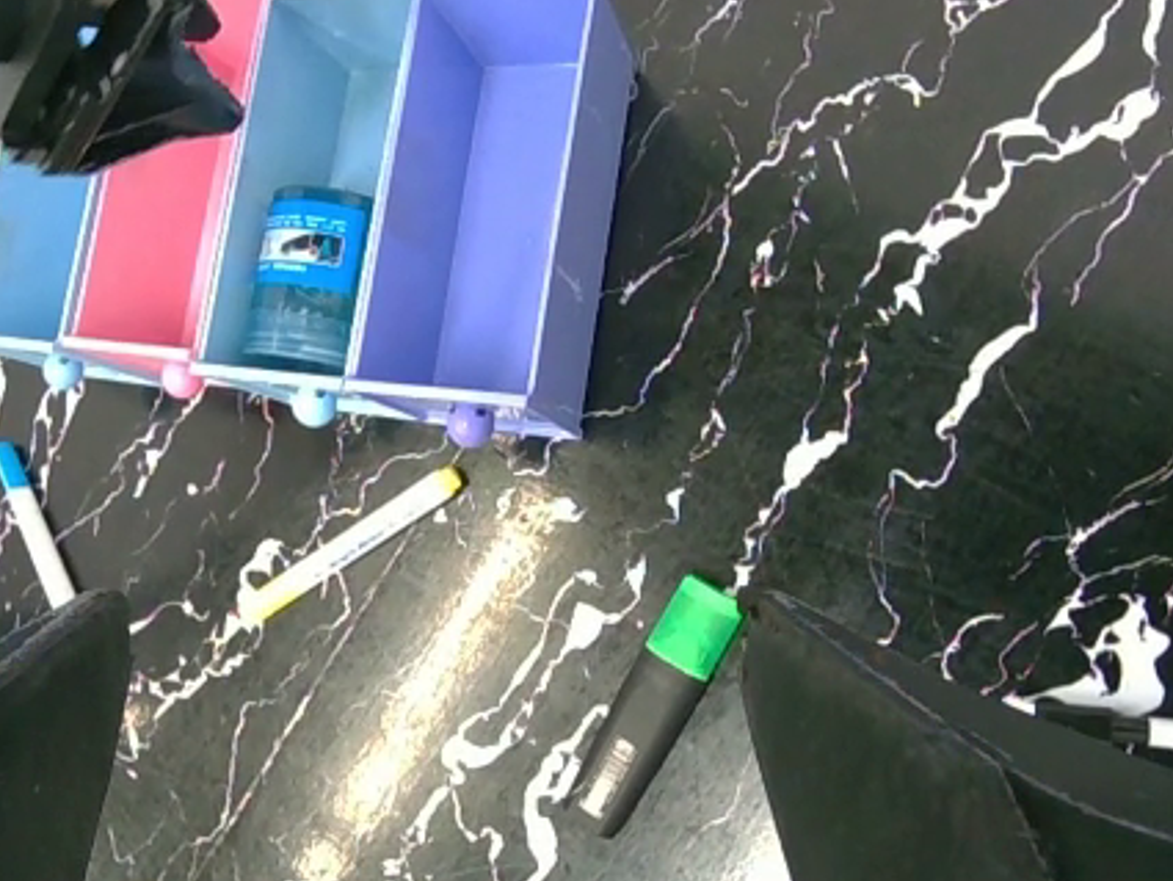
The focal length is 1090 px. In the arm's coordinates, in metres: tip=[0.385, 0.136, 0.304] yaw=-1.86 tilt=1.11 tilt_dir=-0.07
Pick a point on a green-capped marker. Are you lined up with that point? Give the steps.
Green-capped marker: at (688, 644)
Spot straight below the gripper: (750, 659)
Offset right in the picture ≈ -0.020 m
Offset up in the picture ≈ 0.005 m
Picture right, in the arm's axes = (cos(yaw), sin(yaw)) = (cos(-1.86), sin(-1.86)) = (-0.285, -0.958)
Picture up, in the arm's axes = (-sin(yaw), cos(yaw)) = (0.958, -0.285)
Move = offset right · picture right + offset up · picture up = -0.020 · (-0.285, -0.958) + 0.005 · (0.958, -0.285) = (0.010, 0.018) m
Target = tip + move = (0.385, 0.136) + (0.010, 0.018) = (0.395, 0.154) m
Length of the move = √(0.010² + 0.018²) = 0.021 m
Lined up (within 0.02 m)? 0.021 ≥ 0.02, so no
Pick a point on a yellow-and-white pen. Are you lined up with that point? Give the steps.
Yellow-and-white pen: at (258, 603)
Spot straight below the gripper: (750, 659)
Offset right in the picture ≈ -0.223 m
Offset up in the picture ≈ 0.031 m
Picture right, in the arm's axes = (cos(yaw), sin(yaw)) = (cos(-1.86), sin(-1.86)) = (-0.285, -0.958)
Picture up, in the arm's axes = (-sin(yaw), cos(yaw)) = (0.958, -0.285)
Move = offset right · picture right + offset up · picture up = -0.223 · (-0.285, -0.958) + 0.031 · (0.958, -0.285) = (0.093, 0.205) m
Target = tip + move = (0.385, 0.136) + (0.093, 0.205) = (0.478, 0.341) m
Length of the move = √(0.093² + 0.205²) = 0.225 m
Lined up (within 0.02 m)? 0.225 ≥ 0.02, so no
